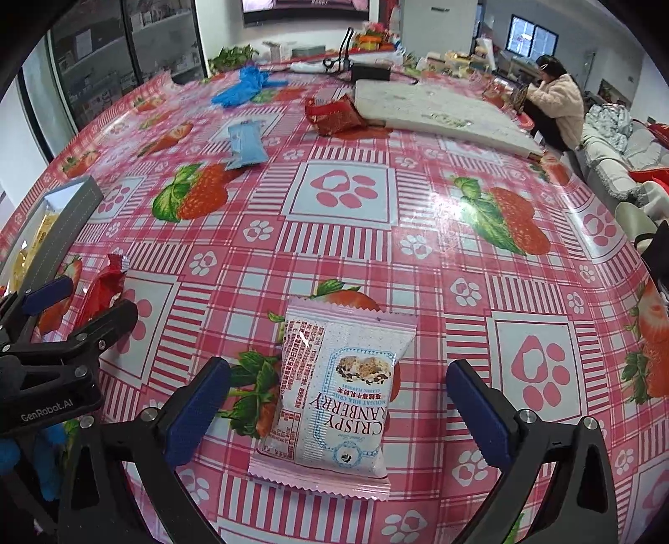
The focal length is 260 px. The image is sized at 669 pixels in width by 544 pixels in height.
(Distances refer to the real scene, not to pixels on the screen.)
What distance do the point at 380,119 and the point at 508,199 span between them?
0.494 ft

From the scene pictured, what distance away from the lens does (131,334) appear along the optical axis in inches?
4.60

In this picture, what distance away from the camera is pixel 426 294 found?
13.1 centimetres

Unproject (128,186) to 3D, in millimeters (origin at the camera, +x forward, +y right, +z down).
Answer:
(198, -228, -109)

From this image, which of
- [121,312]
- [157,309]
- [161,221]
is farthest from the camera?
[161,221]

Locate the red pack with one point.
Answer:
(103, 291)

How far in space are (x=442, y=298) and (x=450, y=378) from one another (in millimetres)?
46

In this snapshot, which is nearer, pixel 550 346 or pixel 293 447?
pixel 293 447

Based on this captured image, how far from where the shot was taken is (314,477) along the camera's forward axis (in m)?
0.078

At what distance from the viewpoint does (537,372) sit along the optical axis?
104 millimetres

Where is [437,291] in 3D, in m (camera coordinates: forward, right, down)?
(0.132, 0.054, 0.003)

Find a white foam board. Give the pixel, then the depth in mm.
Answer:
[439,109], 253 mm

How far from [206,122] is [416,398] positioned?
379 mm

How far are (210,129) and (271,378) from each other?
30.3 centimetres

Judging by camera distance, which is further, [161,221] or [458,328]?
[161,221]

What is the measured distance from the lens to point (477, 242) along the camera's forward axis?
0.492ft

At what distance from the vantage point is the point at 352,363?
9.6 cm

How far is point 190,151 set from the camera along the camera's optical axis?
8.75 inches

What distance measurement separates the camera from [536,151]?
21.7 cm
